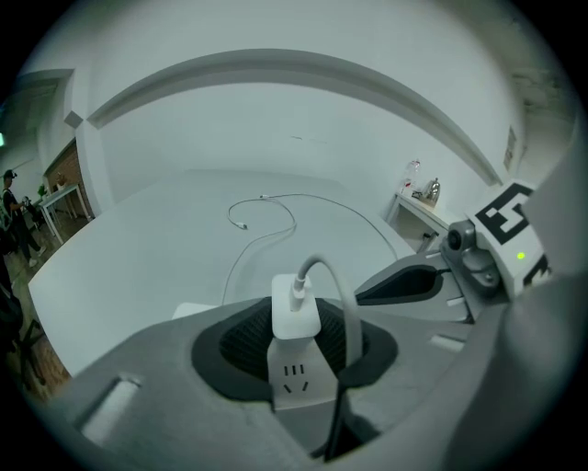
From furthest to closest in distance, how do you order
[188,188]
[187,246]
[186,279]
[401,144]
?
[401,144] > [188,188] > [187,246] > [186,279]

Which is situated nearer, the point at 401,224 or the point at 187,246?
the point at 187,246

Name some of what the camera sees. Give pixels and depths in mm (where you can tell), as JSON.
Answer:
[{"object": "white charger", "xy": [296, 310], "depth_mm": 94}, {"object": "white power strip", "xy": [296, 382]}]

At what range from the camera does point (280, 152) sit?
84.7 cm

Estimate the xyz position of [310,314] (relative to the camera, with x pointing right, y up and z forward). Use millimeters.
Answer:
(12, -59, 92)

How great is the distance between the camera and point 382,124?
2.330 ft

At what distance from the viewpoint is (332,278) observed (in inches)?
8.29

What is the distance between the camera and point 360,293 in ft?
0.40

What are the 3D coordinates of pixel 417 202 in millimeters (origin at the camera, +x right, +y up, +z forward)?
(925, 231, 815)

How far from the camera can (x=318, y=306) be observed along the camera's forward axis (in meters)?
0.09

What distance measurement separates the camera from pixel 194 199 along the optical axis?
39.0 cm

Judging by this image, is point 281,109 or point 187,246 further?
point 281,109

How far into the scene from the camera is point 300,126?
757 millimetres

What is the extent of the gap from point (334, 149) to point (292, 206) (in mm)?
695

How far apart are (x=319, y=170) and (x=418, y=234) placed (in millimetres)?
1249

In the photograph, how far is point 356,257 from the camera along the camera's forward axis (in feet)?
0.85

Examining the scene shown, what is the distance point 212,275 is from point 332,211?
1.220 feet

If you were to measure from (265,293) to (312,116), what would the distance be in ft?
3.29
